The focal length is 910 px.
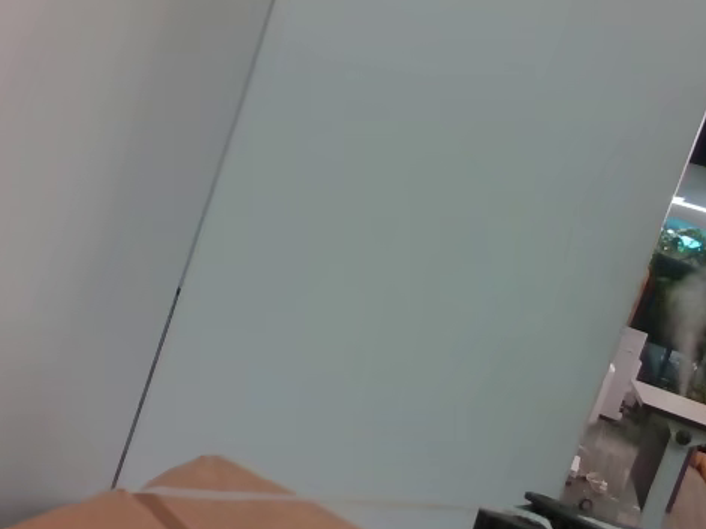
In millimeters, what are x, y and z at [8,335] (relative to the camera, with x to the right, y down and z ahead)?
(-278, 58, 733)

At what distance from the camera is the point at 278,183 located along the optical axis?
0.849 metres

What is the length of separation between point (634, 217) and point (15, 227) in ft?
1.586

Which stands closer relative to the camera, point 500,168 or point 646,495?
point 500,168

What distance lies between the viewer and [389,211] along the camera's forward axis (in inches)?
31.77

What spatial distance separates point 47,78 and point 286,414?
1.186 feet

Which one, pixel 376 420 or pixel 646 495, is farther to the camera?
pixel 646 495

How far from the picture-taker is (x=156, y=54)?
76.4cm

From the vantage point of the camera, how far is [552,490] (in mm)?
749

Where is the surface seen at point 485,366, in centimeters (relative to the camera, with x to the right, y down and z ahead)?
(11.2, 8.7, 77.2)

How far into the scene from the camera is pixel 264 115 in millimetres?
855

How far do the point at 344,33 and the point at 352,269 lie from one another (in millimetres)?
212

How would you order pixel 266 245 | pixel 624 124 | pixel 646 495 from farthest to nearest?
1. pixel 646 495
2. pixel 266 245
3. pixel 624 124

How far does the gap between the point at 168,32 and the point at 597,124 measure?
0.360 m

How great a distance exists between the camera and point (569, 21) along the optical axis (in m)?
0.753

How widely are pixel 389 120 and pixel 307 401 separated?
26.6 cm

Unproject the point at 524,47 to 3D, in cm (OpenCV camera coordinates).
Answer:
(14.1, -18.0, 76.6)

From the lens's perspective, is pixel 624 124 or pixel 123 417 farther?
pixel 123 417

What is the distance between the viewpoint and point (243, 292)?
861 mm

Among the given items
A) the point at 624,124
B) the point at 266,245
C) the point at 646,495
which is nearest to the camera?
the point at 624,124

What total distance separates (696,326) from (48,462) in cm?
497.5

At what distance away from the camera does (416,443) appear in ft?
2.606

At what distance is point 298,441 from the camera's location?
0.836m
